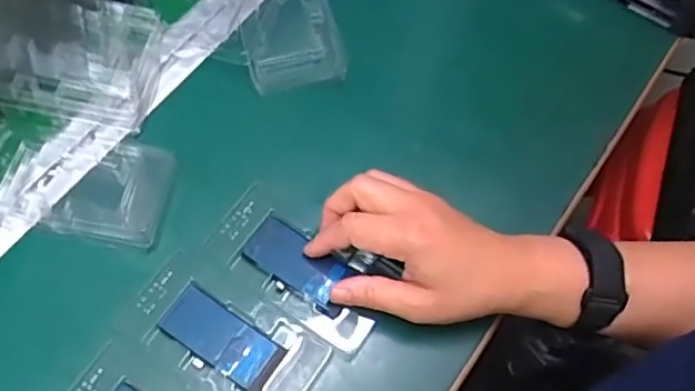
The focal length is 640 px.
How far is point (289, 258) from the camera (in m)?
0.433
